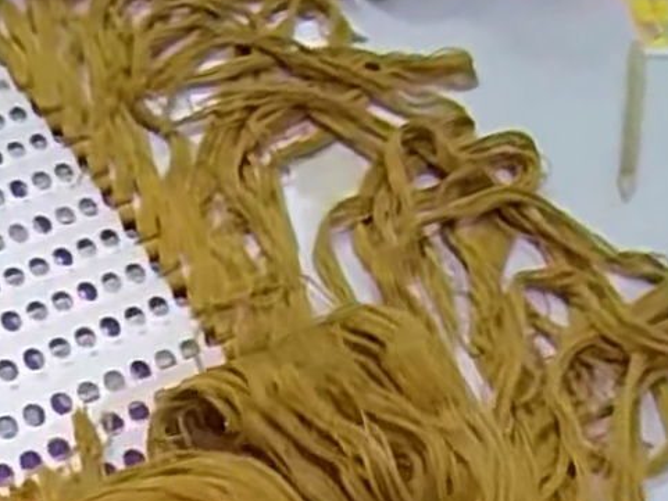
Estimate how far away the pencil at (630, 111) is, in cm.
64.7
